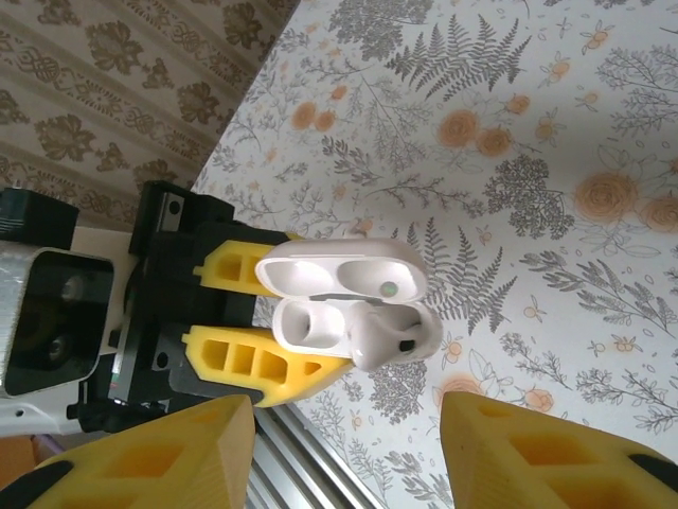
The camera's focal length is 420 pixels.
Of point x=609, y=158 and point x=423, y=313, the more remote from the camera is point x=609, y=158.
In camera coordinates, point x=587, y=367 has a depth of 29 cm.
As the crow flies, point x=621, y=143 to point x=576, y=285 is 12 cm.
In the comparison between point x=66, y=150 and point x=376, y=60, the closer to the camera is point x=376, y=60.
